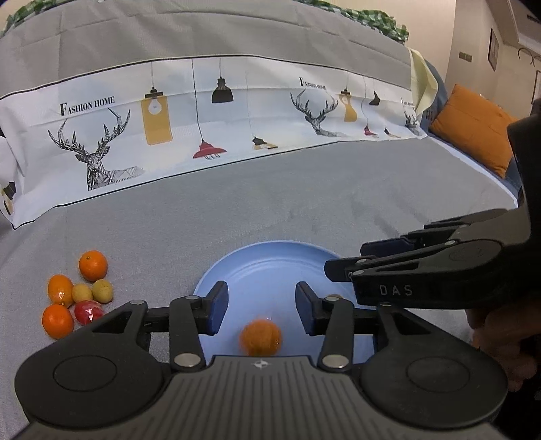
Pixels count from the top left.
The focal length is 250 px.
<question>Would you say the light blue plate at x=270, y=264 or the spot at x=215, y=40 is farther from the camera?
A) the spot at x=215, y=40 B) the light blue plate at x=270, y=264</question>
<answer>A) the spot at x=215, y=40</answer>
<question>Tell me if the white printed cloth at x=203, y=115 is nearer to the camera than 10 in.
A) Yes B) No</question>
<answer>B) No</answer>
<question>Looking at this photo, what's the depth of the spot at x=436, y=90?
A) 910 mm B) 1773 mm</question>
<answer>A) 910 mm</answer>
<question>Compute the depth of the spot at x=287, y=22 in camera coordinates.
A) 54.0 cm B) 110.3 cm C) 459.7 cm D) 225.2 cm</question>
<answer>A) 54.0 cm</answer>
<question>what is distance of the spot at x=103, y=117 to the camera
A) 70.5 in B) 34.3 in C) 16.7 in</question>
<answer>C) 16.7 in</answer>
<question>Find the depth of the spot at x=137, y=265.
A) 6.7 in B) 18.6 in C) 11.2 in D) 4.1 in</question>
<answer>C) 11.2 in</answer>
